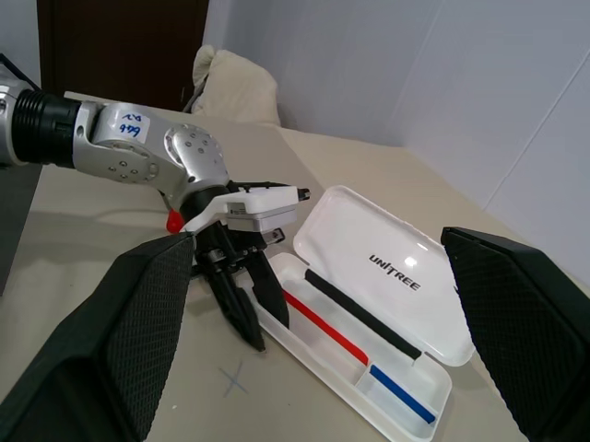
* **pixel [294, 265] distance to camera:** 15.1 in
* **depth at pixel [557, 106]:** 24.9 in
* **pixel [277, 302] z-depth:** 12.2 in
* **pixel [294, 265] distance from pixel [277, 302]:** 3.1 in
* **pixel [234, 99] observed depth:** 46.6 in
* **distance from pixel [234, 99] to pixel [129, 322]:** 47.4 in
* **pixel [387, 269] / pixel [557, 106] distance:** 21.6 in
